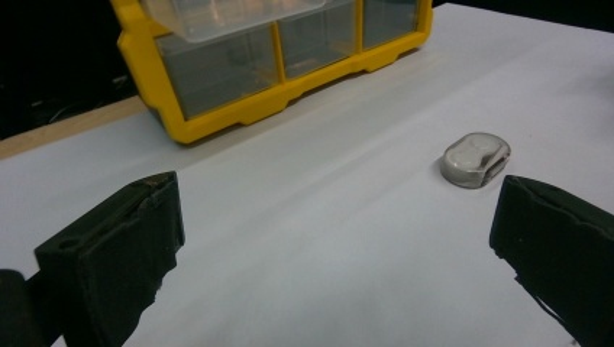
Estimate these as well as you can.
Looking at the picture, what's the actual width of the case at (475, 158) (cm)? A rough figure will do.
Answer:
My estimate is 4 centimetres.
